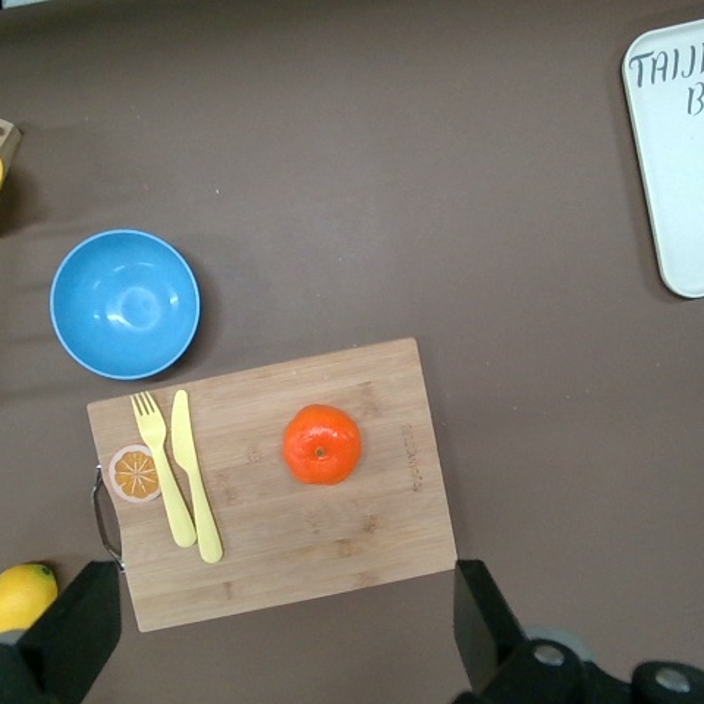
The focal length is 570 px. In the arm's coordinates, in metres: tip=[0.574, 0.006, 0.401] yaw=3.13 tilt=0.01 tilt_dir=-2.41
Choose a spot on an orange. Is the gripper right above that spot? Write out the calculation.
Orange: at (321, 436)
Where the gripper would land: (311, 389)
Offset right in the picture ≈ 0.009 m
Offset up in the picture ≈ -0.034 m
Picture right, in the arm's axes = (cos(yaw), sin(yaw)) = (cos(3.13), sin(3.13)) = (-1.000, 0.012)
Picture up, in the arm's axes = (-sin(yaw), cos(yaw)) = (-0.012, -1.000)
Move = offset right · picture right + offset up · picture up = 0.009 · (-1.000, 0.012) + (-0.034) · (-0.012, -1.000) = (-0.009, 0.034) m
Goal = tip + move = (0.574, 0.006) + (-0.009, 0.034) = (0.565, 0.040) m
Distance to move = √((-0.009)² + 0.034²) = 0.035 m
Lined up (within 0.02 m)? 0.035 ≥ 0.02, so no
